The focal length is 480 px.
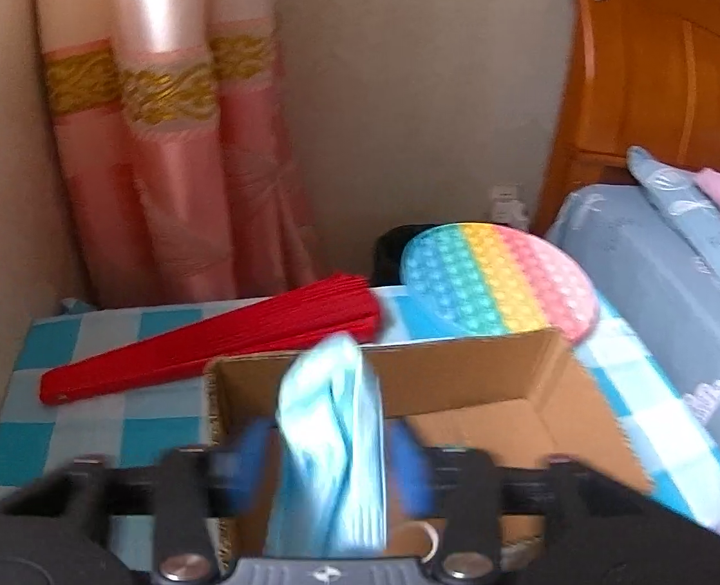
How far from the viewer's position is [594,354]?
0.396 metres

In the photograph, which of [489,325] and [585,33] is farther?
[585,33]

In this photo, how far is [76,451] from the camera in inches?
10.77

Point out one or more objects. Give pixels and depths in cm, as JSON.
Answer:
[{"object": "counter", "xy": [94, 331], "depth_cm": 36.4}, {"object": "cardboard box", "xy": [461, 376], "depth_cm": 30.8}]

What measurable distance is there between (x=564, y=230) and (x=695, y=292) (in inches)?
14.96

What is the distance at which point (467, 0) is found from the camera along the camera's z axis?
888 millimetres

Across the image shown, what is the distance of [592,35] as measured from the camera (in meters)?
0.834

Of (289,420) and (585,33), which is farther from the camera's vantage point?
(585,33)

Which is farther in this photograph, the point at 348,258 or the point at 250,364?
the point at 348,258

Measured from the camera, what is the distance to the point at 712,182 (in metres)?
0.794

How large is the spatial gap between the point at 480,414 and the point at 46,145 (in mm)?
480

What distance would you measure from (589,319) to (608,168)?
2.441ft

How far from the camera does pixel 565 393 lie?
0.978 feet

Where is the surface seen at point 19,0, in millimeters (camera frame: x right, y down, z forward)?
(-307, -278, 298)

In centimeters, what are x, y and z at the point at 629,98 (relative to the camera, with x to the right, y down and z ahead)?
(61.8, -44.2, 90.4)

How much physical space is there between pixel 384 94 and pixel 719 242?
77.4cm

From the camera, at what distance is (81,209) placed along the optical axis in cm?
45.7

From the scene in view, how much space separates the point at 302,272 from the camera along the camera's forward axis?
779mm
